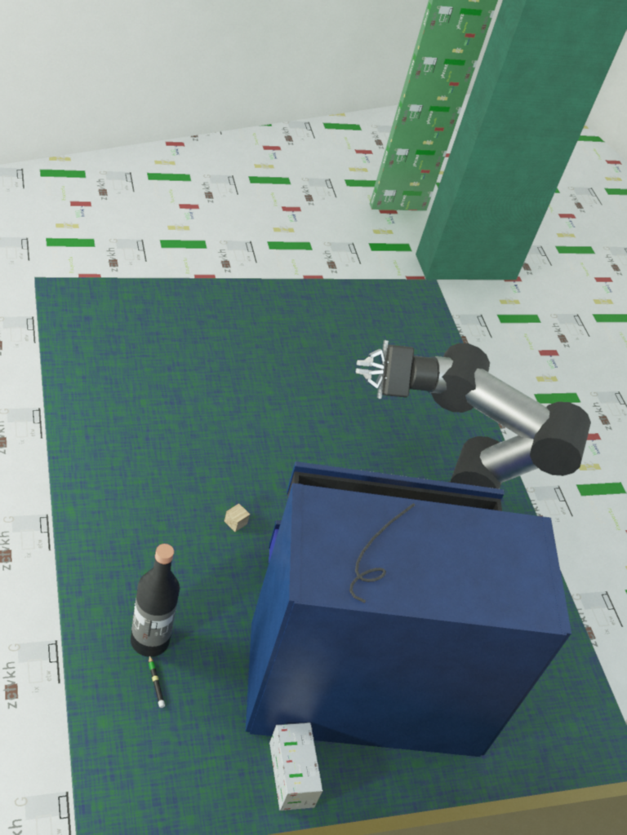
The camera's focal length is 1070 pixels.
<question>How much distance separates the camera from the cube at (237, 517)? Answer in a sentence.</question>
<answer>The cube at (237, 517) lies at roughly 2.28 meters from the camera.</answer>
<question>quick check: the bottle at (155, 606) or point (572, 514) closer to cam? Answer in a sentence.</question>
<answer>Of point (572, 514) and the bottle at (155, 606), the one nearer the lens is the bottle at (155, 606).</answer>
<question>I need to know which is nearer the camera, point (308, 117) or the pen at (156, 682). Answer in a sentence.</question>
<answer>Weighing point (308, 117) against the pen at (156, 682) for camera distance, the nearer is the pen at (156, 682).</answer>
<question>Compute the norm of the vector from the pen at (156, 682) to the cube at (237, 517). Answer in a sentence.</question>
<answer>Taking depth into account, the pen at (156, 682) and the cube at (237, 517) are 0.41 meters apart.</answer>
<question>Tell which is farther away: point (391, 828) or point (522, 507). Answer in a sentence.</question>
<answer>Between point (391, 828) and point (522, 507), the one lying at greater depth is point (522, 507).</answer>
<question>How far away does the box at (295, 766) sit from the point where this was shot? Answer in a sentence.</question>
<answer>Along the camera's viewing axis, the box at (295, 766) is 1.89 meters out.</answer>
